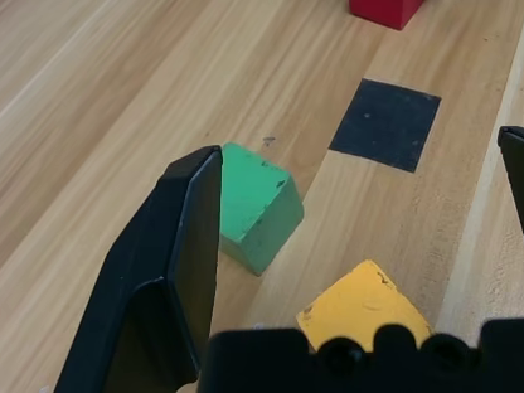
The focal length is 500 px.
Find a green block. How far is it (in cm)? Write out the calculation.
Pixel: (255, 204)
Edge pixels: (260, 275), (263, 158)
Size in pixels = √((263 − 260)² + (275 − 158)²) = 117 px
Physical size ≈ 5.7 cm
Distance from the camera = focal length × physical size / size in pixels = 500 × 5.7 / 117 = 24.4 cm
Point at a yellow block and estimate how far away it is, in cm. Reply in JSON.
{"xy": [364, 301], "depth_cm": 18.6}
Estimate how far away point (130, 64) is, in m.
0.350
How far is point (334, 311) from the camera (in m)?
0.185
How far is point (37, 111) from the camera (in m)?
0.335
